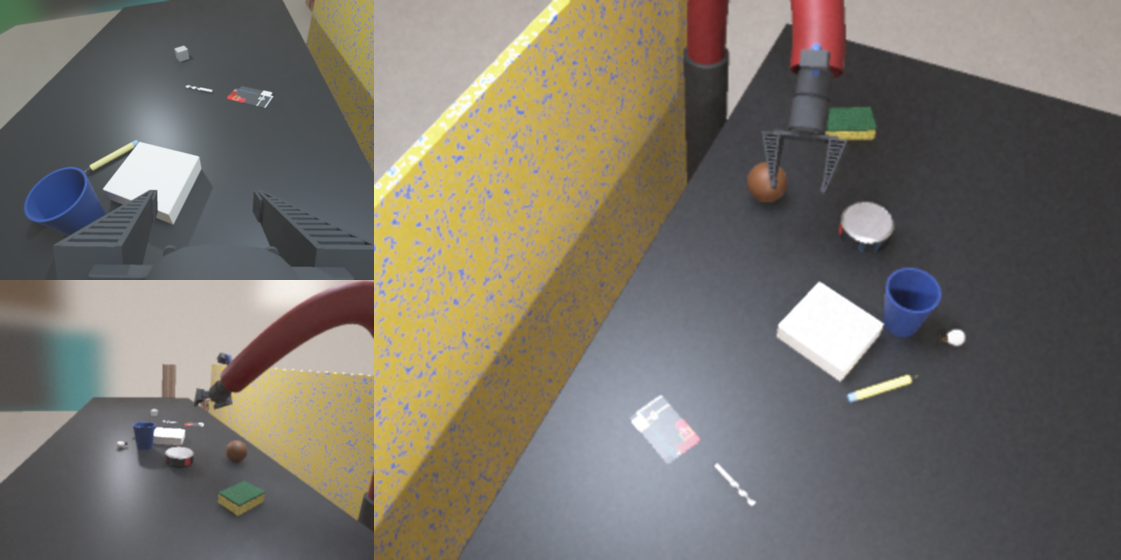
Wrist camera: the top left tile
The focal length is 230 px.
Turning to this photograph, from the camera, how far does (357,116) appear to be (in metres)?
0.731

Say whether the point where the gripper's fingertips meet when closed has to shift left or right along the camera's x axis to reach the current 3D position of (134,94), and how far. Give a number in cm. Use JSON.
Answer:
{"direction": "left", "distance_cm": 14.7}

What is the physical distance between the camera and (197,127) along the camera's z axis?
45.0cm

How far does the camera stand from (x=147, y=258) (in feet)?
0.952

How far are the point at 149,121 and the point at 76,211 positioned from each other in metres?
0.255

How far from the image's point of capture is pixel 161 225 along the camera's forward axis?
31.9 cm

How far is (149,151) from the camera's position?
380mm

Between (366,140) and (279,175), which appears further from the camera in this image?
(366,140)

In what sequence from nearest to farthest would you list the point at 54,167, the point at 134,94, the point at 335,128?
1. the point at 335,128
2. the point at 54,167
3. the point at 134,94

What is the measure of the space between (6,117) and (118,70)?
220.8cm

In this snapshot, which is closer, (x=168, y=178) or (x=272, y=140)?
(x=168, y=178)

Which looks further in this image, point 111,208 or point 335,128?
point 335,128

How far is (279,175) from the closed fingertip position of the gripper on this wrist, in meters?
0.224

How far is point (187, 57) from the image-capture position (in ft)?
2.165

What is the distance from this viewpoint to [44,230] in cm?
34.3

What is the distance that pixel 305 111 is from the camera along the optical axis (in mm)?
430

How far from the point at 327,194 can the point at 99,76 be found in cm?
64.2

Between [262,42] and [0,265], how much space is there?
74.4 cm

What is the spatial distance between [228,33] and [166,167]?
584 mm

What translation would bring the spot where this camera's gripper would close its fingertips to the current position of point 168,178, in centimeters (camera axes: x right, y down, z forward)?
(-4.0, 1.5, 17.4)

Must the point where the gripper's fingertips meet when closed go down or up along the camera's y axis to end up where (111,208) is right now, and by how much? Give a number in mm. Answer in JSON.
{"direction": "down", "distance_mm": 63}

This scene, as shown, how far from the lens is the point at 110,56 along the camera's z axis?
0.777m

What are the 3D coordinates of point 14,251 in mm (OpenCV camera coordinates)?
(-247, 161, 326)

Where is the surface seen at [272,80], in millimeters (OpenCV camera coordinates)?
(194, -136, 519)

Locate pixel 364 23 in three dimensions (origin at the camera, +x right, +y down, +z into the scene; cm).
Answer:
(53.1, -34.8, 68.1)

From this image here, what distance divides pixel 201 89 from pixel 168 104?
3.31 inches

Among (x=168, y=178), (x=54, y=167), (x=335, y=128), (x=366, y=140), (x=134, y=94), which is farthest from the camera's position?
(x=366, y=140)
